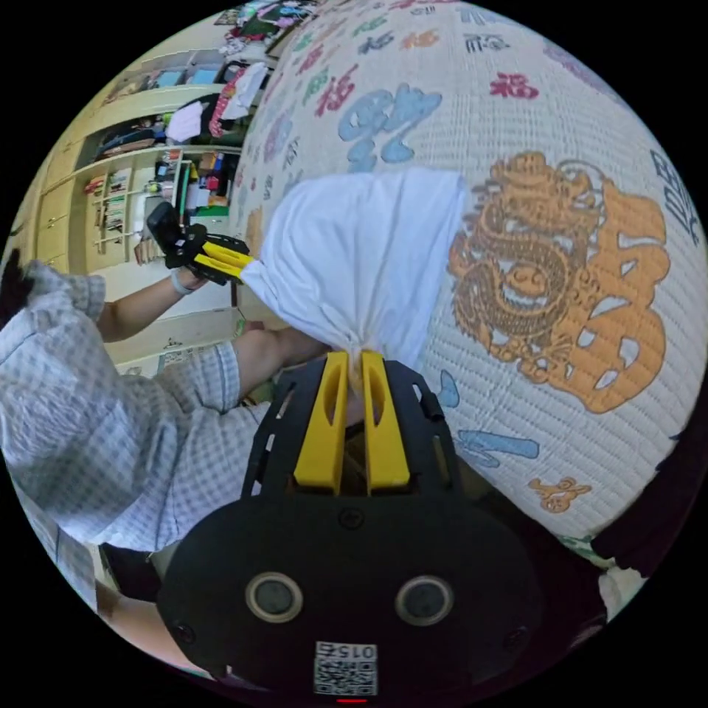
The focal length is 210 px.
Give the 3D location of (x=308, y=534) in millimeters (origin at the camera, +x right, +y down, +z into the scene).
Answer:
(-12, 43, 40)

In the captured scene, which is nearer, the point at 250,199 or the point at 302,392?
the point at 302,392

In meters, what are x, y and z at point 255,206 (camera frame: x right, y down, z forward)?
(-0.269, -0.414, 0.428)

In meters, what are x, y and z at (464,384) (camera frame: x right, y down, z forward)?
(0.087, 0.019, 0.152)

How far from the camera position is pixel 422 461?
63 mm

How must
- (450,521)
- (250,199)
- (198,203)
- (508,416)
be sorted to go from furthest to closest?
(198,203)
(250,199)
(508,416)
(450,521)

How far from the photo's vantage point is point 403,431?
7.4cm

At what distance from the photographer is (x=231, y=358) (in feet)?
1.375

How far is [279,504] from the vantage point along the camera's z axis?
0.046 metres

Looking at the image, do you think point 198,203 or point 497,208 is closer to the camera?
point 497,208

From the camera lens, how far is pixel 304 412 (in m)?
0.081

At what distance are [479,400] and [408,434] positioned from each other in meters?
0.107

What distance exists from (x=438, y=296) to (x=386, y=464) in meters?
0.137

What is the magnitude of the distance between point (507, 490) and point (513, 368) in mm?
122

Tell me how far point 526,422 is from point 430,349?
3.86 inches

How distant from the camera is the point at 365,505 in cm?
4.7

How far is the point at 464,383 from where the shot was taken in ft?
0.498

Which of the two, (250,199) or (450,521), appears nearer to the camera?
(450,521)

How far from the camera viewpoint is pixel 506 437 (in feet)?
0.432

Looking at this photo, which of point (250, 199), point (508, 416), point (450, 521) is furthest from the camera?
point (250, 199)

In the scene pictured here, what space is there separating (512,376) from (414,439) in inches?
4.15

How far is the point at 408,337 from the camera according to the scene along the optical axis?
0.173 m
